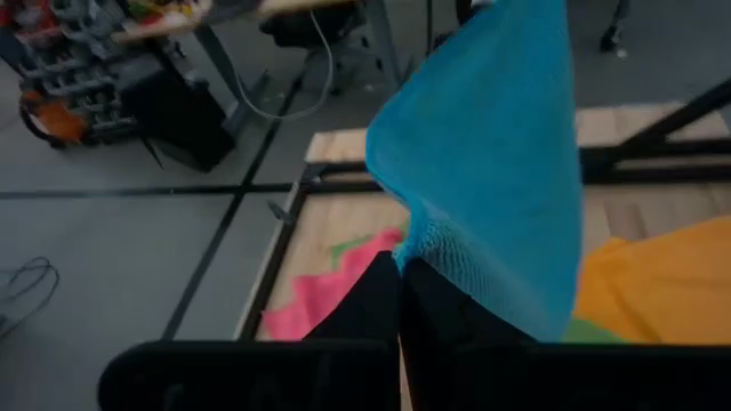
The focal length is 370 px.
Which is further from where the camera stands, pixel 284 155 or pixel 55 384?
pixel 284 155

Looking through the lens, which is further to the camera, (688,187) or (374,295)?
(688,187)

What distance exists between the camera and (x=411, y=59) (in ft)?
8.40

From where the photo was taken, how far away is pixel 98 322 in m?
1.86

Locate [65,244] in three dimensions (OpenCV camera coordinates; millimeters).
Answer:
(-1946, 232, 2351)

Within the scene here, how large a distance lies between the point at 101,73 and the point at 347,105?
1.75 m

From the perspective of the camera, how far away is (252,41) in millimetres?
3426

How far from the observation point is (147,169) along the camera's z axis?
2647 mm

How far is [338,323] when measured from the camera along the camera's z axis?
6.4cm

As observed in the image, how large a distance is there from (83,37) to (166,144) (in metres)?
0.80

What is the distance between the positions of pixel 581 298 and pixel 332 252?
0.38 meters

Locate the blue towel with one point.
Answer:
[425,248]

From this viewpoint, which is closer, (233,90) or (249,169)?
(249,169)

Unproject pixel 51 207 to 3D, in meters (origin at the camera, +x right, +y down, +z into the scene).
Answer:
(-2.322, -0.012, 2.684)

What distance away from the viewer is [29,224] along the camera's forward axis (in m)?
2.62

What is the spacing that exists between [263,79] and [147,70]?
0.99 m

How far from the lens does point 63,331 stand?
189.2 centimetres

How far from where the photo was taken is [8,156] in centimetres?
341.6
